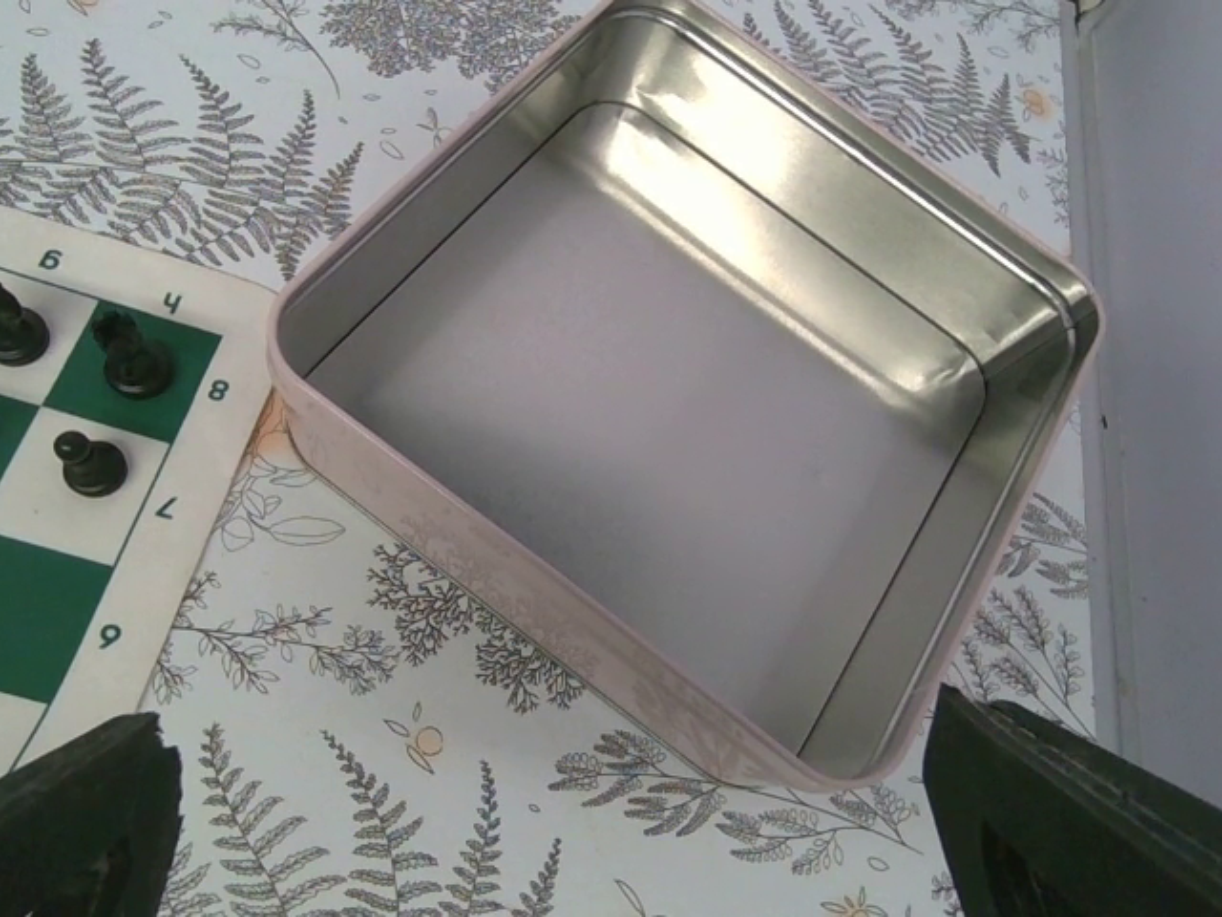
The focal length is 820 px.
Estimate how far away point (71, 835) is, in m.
0.076
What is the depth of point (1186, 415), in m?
0.312
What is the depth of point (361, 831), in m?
0.210
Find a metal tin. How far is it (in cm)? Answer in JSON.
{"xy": [676, 354], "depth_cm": 27.7}
